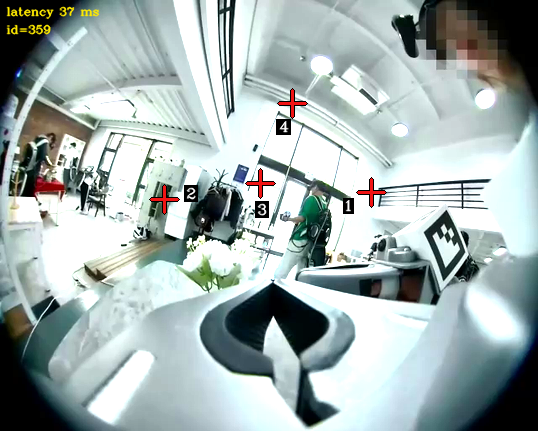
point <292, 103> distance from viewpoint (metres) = 3.2
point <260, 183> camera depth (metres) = 3.7
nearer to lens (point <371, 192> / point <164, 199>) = point <164, 199>
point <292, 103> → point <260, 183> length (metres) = 2.8
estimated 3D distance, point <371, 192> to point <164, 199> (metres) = 6.7
